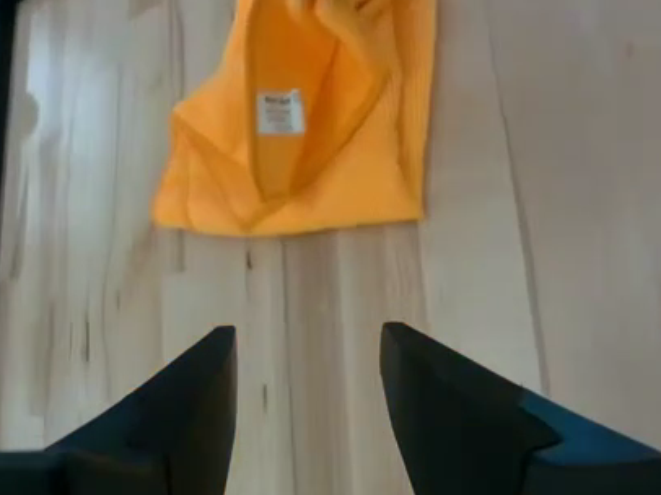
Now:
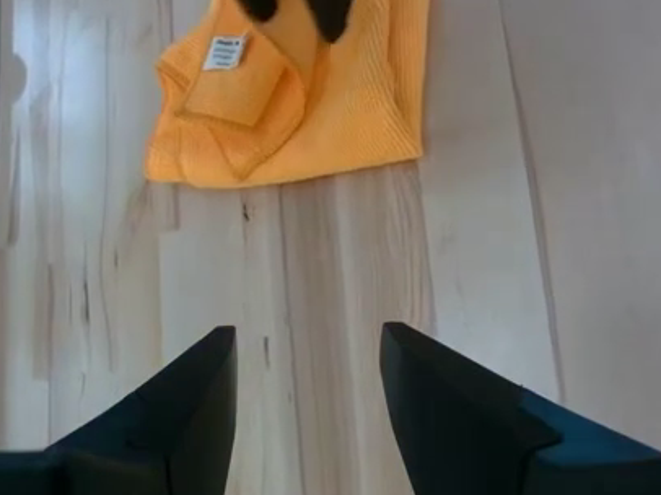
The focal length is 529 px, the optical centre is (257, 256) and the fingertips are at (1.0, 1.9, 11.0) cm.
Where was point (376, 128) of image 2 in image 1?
[380, 188]
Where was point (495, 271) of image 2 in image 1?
[490, 330]
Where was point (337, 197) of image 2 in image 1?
[339, 251]
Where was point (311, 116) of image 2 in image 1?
[319, 173]
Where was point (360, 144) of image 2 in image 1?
[364, 201]
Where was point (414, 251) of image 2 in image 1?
[412, 305]
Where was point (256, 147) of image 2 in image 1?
[264, 198]
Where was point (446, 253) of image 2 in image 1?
[444, 309]
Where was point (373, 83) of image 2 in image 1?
[379, 147]
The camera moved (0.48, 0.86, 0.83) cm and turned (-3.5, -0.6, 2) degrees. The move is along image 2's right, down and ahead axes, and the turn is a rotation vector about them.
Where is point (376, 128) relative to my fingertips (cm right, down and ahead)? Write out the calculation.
Match in image 1: (380, 188)
Lens distortion: small
Without the rotation = (380, 188) rotated by (3.5, 0.6, -2) degrees = (384, 150)
Disparity in y = 150 - 128 = 22 px
Pixels from centre = 150 - 256 = -106 px
Depth = (focal length · move down - pixels from centre · move ahead) / disparity = (529 · 0.86 - (-106) · 0.83) / 22 = (454.94 - (-87.98)) / 22 = 542.92 / 22 = 24.7 cm
Right of the camera = (x - centre x) · depth / focal length = (376 - 257) · 24.7 / 529 = 5.6 cm
Down from the camera = (y - centre y) · depth / focal length = (128 - 256) · 24.7 / 529 = -6.0 cm
Offset = (right, down, depth) - fingertips = (5.6, -6.0, 24.7) - (1.0, 1.9, 11.0) = (4.6, -7.9, 13.7) cm
Would closing now pinch that exact spot? no
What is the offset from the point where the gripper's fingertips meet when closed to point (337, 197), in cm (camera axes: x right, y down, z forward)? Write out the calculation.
Match in image 1: (339, 251)
Lens distortion: small
Without the rotation = (339, 251) rotated by (3.5, 0.6, -2) degrees = (344, 216)
Disparity in y = 216 - 197 = 19 px
Pixels from centre = 216 - 256 = -40 px
Depth = (focal length · move down - pixels from centre · move ahead) / disparity = (529 · 0.86 - (-40) · 0.83) / 19 = (454.94 - (-33.2)) / 19 = 488.14 / 19 = 25.7 cm
Right of the camera = (x - centre x) · depth / focal length = (337 - 257) · 25.7 / 529 = 3.9 cm
Down from the camera = (y - centre y) · depth / focal length = (197 - 256) · 25.7 / 529 = -2.9 cm
Offset = (right, down, depth) - fingertips = (3.9, -2.9, 25.7) - (1.0, 1.9, 11.0) = (2.9, -4.8, 14.7) cm
Would closing now pinch that exact spot? no
